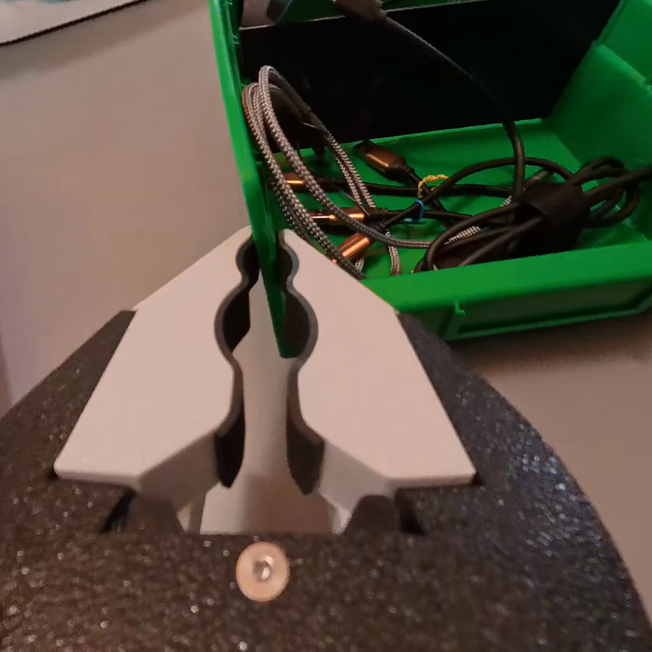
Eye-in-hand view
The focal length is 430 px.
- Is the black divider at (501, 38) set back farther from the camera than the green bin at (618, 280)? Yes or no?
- yes
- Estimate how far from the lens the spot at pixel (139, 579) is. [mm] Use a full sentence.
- In this image, the depth of the spot at pixel (139, 579) is roughly 50 millimeters.
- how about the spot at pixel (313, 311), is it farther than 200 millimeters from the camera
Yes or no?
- no
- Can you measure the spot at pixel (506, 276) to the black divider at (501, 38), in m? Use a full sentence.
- Measured in 3D, the distance from the spot at pixel (506, 276) to the black divider at (501, 38) is 0.154 meters.
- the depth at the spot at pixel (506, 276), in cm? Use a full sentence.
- The distance between the lens and the spot at pixel (506, 276) is 15.2 centimeters.
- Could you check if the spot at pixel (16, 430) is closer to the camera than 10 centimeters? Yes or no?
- yes
